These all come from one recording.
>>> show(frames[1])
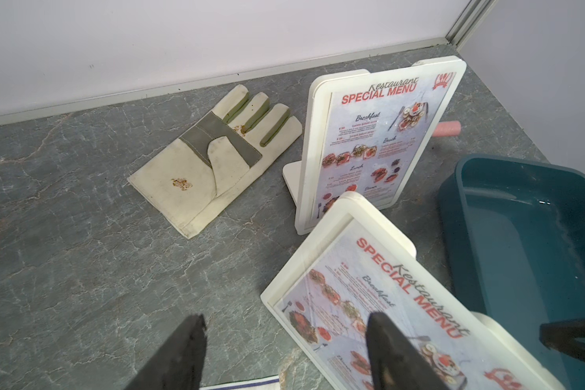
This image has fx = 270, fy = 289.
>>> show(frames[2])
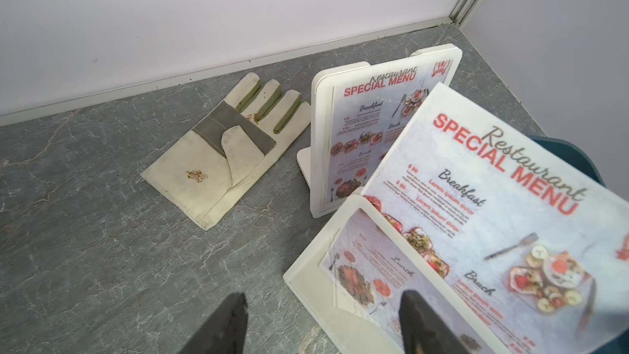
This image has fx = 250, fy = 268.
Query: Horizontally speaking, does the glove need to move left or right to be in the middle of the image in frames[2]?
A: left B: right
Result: B
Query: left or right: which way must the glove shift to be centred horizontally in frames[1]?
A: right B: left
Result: A
